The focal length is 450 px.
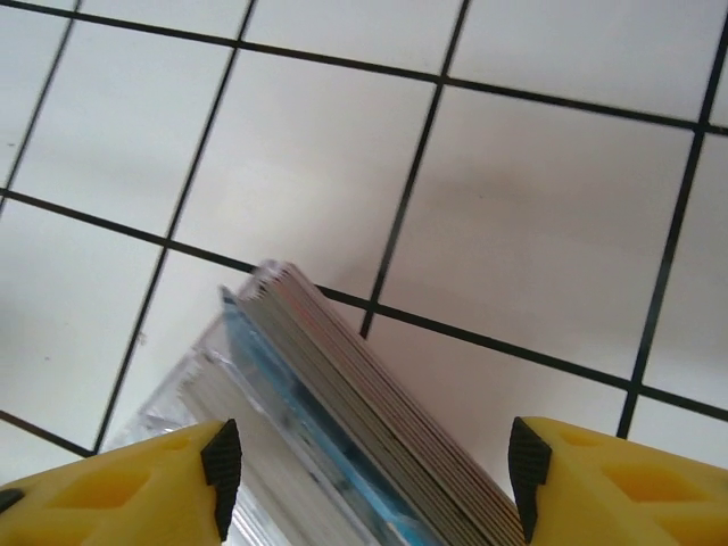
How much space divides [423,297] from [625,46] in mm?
127

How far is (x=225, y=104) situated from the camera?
0.208 m

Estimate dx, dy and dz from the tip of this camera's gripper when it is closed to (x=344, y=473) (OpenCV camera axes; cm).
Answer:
(-0.7, 1.4, 1.7)

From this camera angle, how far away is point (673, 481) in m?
0.066

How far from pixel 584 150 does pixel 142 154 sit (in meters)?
0.196

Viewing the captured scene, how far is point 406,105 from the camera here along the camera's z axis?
19.1cm

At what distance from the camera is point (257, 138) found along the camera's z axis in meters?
0.203

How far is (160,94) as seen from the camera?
216 millimetres

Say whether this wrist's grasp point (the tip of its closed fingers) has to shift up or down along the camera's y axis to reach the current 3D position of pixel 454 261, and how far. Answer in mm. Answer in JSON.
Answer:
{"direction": "up", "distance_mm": 41}

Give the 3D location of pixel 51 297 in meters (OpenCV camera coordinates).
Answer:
(-0.149, 0.009, 0.213)

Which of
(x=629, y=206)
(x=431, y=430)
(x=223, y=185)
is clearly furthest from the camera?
(x=223, y=185)

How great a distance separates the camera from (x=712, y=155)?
6.47 inches

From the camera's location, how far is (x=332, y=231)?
189mm

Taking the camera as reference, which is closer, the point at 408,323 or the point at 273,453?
the point at 273,453

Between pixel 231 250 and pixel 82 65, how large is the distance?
134mm

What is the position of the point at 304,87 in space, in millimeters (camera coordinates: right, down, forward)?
(-27, -86, 201)

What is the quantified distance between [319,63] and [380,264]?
0.318ft

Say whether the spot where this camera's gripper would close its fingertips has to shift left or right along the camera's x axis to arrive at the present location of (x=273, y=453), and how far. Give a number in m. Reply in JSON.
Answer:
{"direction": "left", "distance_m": 0.025}

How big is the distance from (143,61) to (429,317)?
0.616 ft

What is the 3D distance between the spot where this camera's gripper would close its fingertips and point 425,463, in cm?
1.4

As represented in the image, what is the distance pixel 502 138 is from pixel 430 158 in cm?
3.0

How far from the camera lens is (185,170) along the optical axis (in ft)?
0.682

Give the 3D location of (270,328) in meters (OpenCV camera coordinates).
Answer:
(-0.022, 0.012, 0.108)

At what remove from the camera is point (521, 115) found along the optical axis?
0.592 feet

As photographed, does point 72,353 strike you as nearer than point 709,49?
No

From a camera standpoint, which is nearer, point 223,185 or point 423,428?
point 423,428

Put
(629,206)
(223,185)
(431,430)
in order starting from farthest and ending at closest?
(223,185) → (629,206) → (431,430)
